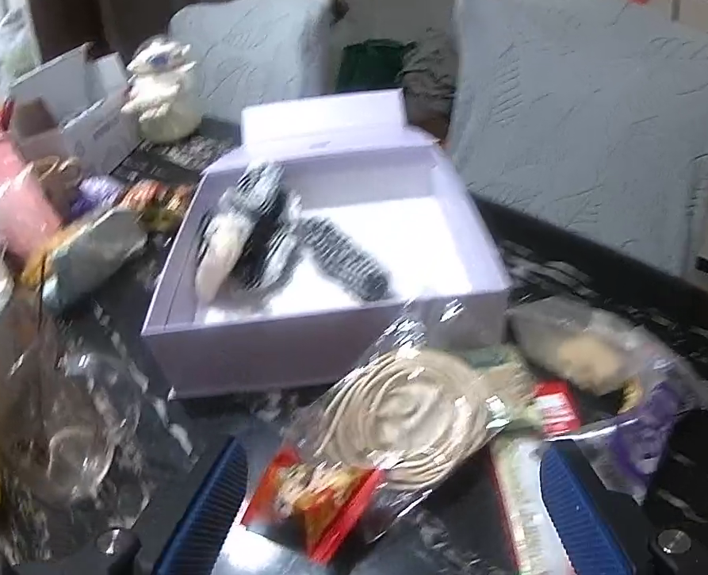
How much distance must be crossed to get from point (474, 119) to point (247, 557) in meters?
0.645

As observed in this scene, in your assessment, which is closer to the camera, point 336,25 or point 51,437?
point 51,437

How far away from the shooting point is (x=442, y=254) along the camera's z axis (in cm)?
39.1

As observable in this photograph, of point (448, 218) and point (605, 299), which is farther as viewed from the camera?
point (448, 218)

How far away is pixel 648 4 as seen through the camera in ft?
3.571

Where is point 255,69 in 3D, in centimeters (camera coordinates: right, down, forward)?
(-16.4, -35.6, 72.9)

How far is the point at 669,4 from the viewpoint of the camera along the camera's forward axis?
105.2cm

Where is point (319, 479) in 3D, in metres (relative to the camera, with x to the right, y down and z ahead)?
(-0.017, 0.088, 0.213)

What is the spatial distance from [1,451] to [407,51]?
2.215 metres

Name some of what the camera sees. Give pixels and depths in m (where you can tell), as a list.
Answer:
- open lilac box [312,344]: 0.282 m
- bagged rope coil [411,415]

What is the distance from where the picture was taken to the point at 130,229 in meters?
0.420

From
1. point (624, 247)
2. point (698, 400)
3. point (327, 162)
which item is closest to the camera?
point (698, 400)

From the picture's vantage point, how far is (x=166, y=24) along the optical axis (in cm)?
271.0

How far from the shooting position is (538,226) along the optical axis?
0.425 metres

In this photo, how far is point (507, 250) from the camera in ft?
1.303

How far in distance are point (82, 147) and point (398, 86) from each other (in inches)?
68.35

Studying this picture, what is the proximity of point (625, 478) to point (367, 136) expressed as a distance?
426 mm

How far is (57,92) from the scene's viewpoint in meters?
0.572
